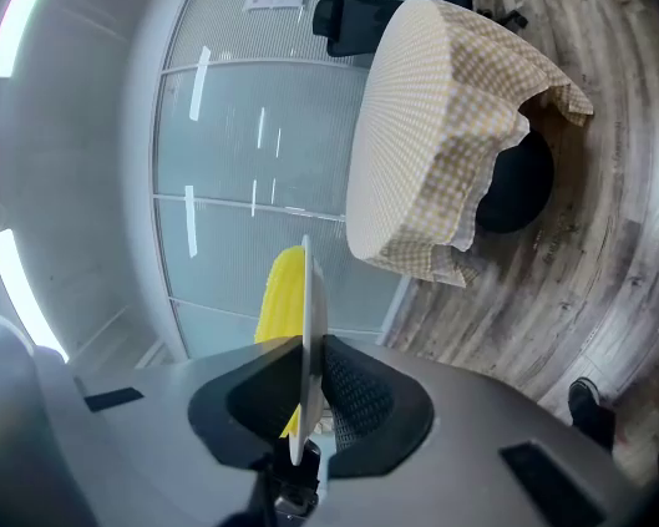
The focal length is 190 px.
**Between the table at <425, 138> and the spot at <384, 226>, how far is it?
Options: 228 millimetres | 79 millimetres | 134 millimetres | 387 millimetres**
228 millimetres

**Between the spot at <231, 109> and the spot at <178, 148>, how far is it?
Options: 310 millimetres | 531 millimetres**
531 millimetres

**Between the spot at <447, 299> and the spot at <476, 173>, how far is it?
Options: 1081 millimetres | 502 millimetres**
1081 millimetres

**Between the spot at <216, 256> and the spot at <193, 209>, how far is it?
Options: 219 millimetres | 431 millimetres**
431 millimetres

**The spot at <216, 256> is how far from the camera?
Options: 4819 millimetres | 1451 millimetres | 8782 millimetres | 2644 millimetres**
1451 millimetres

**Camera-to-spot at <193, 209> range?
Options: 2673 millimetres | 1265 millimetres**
1265 millimetres

